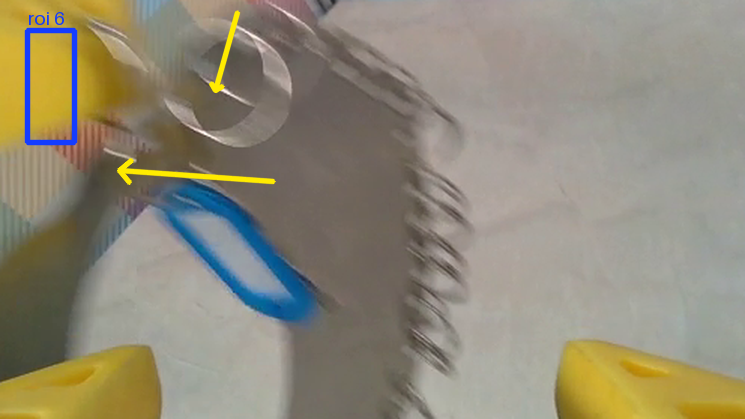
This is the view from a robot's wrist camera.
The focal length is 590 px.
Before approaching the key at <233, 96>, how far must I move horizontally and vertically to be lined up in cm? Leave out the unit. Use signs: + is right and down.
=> [-2.4, -3.0]
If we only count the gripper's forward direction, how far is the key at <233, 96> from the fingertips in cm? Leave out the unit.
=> 4.4
